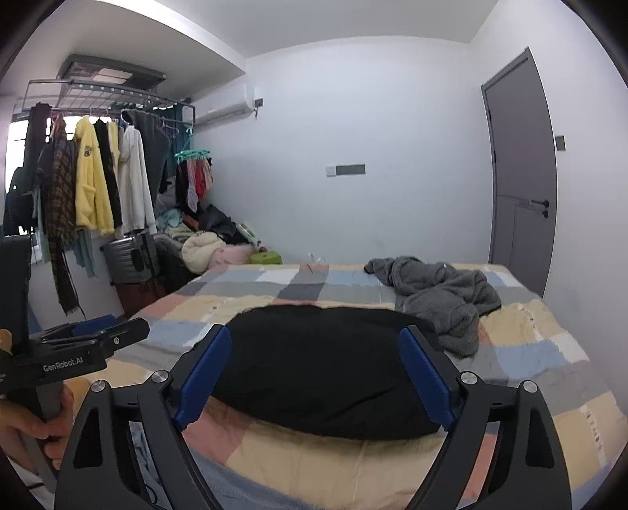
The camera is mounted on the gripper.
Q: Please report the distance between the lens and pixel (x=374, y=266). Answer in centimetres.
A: Its depth is about 112.2 cm.
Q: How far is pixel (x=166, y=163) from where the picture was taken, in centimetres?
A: 184.6 cm from the camera.
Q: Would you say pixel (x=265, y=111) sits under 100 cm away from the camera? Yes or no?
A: No
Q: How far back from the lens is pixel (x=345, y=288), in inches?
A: About 40.3 in from the camera.
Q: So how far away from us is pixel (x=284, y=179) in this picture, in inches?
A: Close to 82.3 in.
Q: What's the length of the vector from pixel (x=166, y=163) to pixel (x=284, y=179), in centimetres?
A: Around 117.0 cm, point to point.
